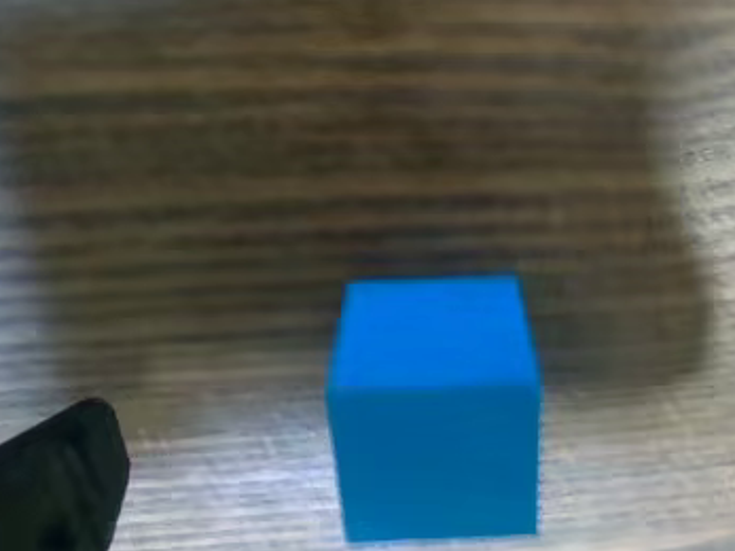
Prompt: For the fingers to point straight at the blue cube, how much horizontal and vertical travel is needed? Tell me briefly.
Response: Just 0.001m to the left and 0.019m up.

